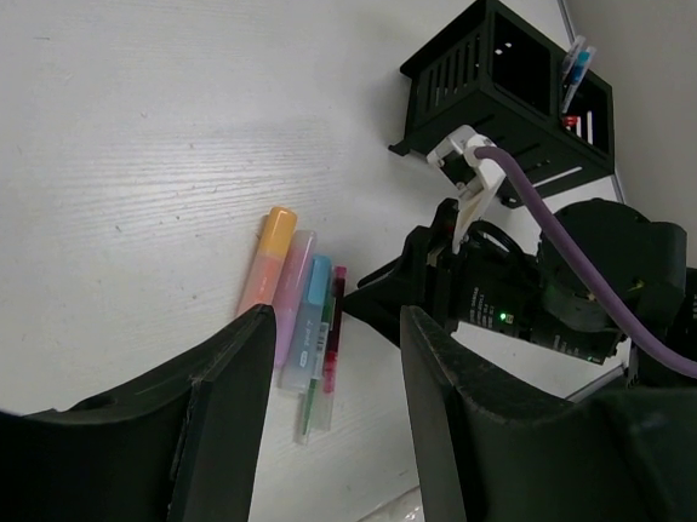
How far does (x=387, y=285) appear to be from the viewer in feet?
1.180

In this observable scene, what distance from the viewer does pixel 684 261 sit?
0.231m

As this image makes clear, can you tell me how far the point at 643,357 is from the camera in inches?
10.63

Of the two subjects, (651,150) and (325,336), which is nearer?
(325,336)

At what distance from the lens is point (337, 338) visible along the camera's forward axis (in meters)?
0.413

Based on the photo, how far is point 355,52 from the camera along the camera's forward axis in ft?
1.600

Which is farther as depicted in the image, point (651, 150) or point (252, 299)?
point (651, 150)

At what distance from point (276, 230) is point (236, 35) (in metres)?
0.183

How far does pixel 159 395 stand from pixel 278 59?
0.417 m

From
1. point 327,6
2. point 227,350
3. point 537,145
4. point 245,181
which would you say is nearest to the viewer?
point 227,350

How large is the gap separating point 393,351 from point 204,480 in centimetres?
37.3

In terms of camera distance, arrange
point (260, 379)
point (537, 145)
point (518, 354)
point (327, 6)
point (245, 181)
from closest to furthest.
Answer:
point (260, 379)
point (245, 181)
point (537, 145)
point (327, 6)
point (518, 354)

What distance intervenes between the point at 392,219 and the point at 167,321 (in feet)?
0.760

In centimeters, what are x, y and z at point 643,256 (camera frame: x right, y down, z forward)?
(14.5, -0.2, 23.0)

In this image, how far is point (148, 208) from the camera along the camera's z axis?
0.356 m

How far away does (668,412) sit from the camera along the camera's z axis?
0.108ft

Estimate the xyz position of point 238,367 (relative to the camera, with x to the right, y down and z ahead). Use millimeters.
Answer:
(-24, 23, 103)

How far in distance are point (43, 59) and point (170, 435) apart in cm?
37.2

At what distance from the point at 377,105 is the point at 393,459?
34.6 centimetres

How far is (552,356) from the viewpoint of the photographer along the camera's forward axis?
559 millimetres

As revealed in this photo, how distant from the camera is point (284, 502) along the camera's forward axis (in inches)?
14.44

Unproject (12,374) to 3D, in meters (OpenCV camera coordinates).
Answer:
(-0.210, 0.071, 0.296)

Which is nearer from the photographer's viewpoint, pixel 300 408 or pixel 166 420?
pixel 166 420
